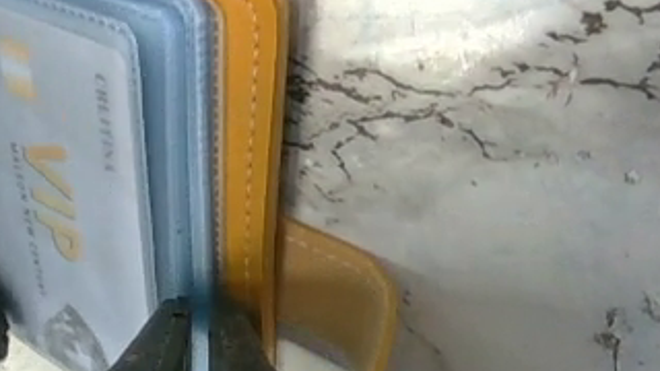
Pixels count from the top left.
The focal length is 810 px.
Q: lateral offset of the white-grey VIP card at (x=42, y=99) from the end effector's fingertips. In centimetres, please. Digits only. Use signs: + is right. -2.7
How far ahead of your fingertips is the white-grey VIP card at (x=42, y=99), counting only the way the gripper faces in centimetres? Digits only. 2.3
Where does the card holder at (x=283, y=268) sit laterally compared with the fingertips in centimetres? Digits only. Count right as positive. 1.5
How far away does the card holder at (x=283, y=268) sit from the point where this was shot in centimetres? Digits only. 14.3
